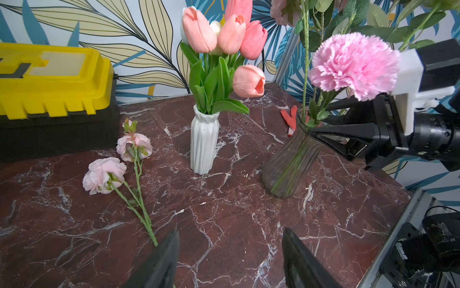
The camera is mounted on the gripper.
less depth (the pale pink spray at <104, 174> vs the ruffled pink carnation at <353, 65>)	ruffled pink carnation
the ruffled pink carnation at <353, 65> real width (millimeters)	48
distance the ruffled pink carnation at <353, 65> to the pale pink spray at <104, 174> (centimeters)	43
